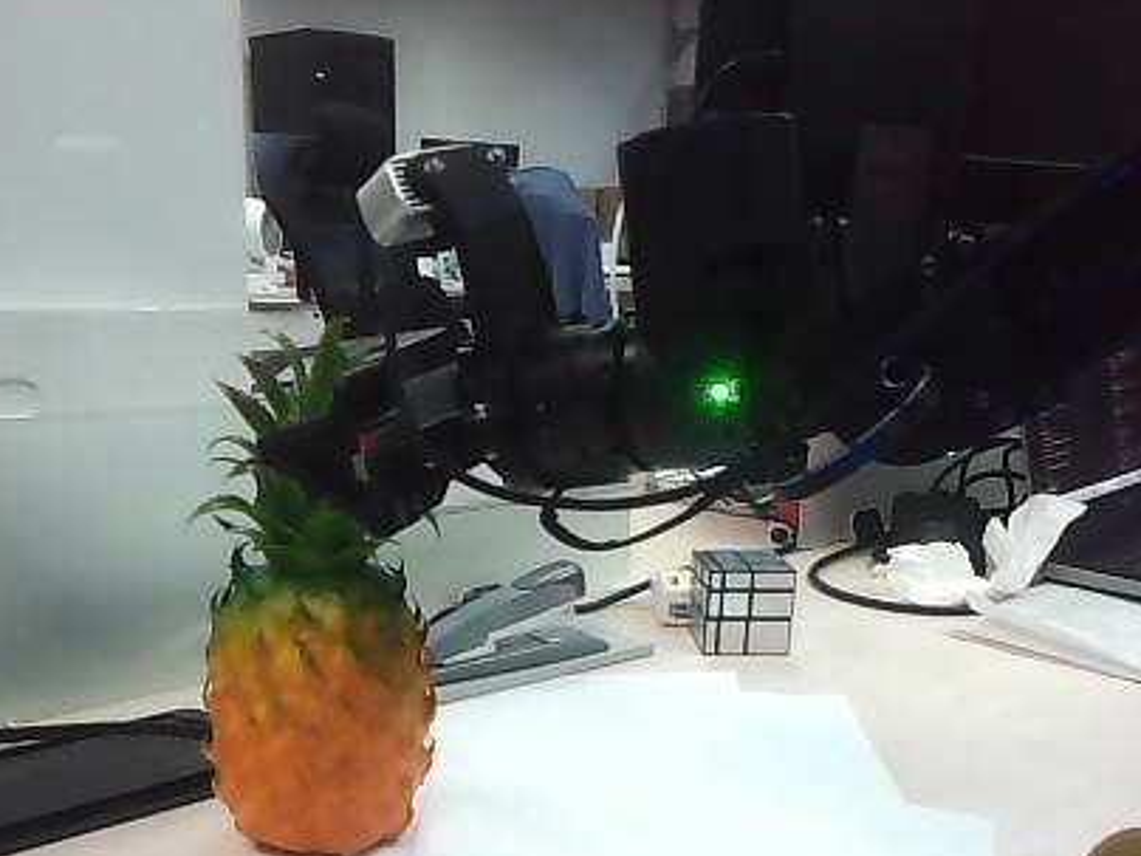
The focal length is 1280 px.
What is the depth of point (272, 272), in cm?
259.1
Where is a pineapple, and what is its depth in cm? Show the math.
Location: (317, 654)
Opposite edges: (302, 347), (326, 855)
Span in pixels = √((326 - 302)² + (855 - 347)²) = 509 px
Real span ≈ 21.2 cm
Distance from the camera = focal length × real span / span in pixels = 1280 × 21.2 / 509 = 53.3 cm
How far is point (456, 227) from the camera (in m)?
0.467
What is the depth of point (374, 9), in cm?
546.6
